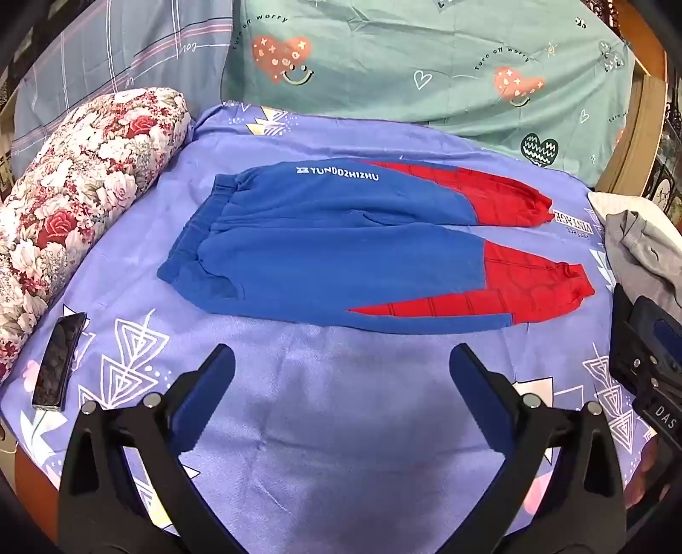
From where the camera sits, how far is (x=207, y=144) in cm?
49.9

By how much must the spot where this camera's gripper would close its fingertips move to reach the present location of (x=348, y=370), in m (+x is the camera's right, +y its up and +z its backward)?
(0.007, -0.058, -0.108)

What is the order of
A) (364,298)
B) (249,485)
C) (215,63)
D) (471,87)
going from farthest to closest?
(471,87)
(215,63)
(364,298)
(249,485)

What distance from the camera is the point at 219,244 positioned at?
0.31 meters

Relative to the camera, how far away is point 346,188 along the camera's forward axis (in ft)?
1.29

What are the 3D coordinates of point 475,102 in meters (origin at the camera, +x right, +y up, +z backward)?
(0.333, 0.422, -0.490)

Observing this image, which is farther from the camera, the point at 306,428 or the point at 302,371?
the point at 302,371

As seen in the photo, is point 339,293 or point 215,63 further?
point 215,63

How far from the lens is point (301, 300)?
276 millimetres

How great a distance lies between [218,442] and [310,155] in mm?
487

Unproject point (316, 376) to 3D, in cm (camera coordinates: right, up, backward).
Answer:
(-2.3, -9.8, -23.2)

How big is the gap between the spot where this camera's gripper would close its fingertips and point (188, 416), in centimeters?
8.3

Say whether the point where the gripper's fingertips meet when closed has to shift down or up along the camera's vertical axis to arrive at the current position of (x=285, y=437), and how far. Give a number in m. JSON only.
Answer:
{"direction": "down", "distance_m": 0.104}

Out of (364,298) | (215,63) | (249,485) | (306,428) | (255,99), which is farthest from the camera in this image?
(255,99)

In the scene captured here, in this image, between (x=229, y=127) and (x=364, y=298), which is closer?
(x=364, y=298)

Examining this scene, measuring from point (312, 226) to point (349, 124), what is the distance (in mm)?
375

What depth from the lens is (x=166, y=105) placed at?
0.40 meters

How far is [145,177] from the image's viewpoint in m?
0.41

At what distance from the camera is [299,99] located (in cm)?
56.1

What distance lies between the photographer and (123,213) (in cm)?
36.9

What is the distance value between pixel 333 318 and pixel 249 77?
65.0 centimetres

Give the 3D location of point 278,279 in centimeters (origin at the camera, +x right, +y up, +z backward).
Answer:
(-7.1, -0.8, -29.2)

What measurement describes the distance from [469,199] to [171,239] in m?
0.49

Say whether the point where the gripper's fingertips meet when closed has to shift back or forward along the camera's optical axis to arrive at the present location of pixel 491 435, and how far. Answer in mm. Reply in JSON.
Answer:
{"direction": "back", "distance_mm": 66}

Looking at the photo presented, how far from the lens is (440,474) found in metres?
0.16

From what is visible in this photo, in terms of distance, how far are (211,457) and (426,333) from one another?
0.24 meters

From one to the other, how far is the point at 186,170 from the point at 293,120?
0.923 ft
